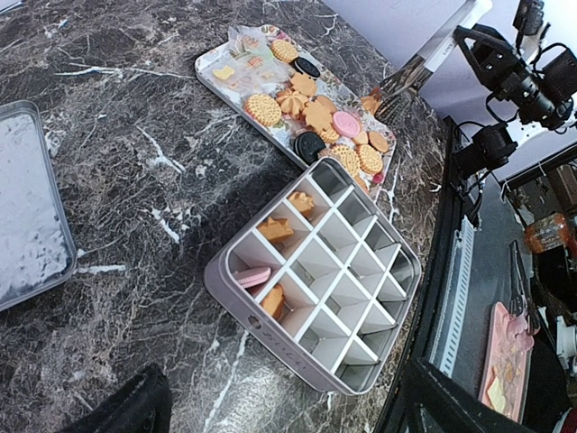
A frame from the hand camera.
> What's the distance to the spot at pixel (477, 367) from the camera position?
[A] 63.2 cm [B] 42.6 cm [C] 19.4 cm [D] 28.7 cm
B
> Looking at this photo, what's the depth of the spot at pixel (214, 409)?
[A] 6.0 cm [B] 22.6 cm [C] 11.6 cm
B
> Straight-line distance, the spot at pixel (477, 367) to the spot at pixel (221, 88)?
[A] 97.5 cm [B] 59.7 cm
B
> Do you think the spot at pixel (221, 88) or the spot at pixel (125, 261) is closer to the camera?
[A] the spot at pixel (221, 88) [B] the spot at pixel (125, 261)
B
> How far off is the spot at pixel (356, 258) from whoever took this picture?
[A] 18.5 cm [B] 32.5 cm
B
